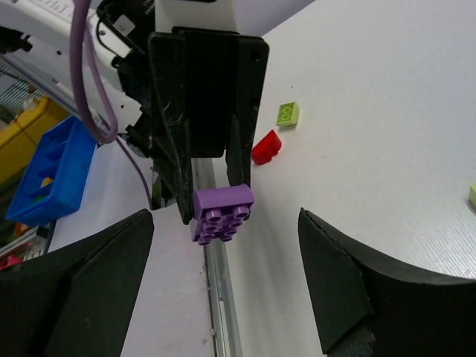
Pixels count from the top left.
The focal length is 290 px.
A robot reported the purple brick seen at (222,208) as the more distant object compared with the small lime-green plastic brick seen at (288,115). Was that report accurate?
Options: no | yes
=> no
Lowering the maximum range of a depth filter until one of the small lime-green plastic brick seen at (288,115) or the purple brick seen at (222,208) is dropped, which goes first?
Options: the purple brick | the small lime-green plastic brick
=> the small lime-green plastic brick
